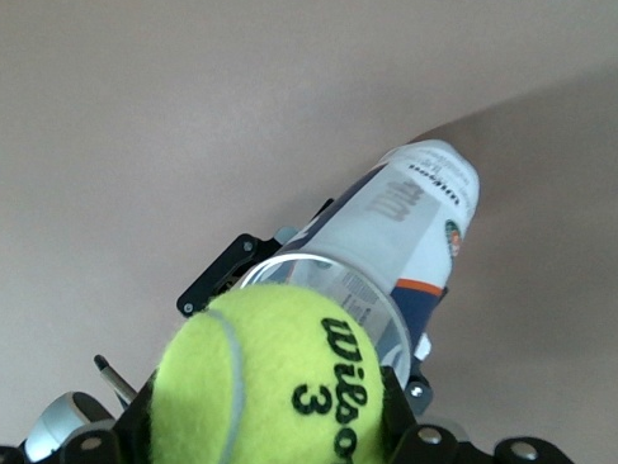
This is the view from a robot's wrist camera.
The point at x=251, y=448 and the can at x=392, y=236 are 12.5 centimetres apart.
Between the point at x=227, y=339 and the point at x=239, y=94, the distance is 31.7 centimetres.
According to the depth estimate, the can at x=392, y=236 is 21.6 centimetres from the camera.
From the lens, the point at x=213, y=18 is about 38.4 centimetres away.
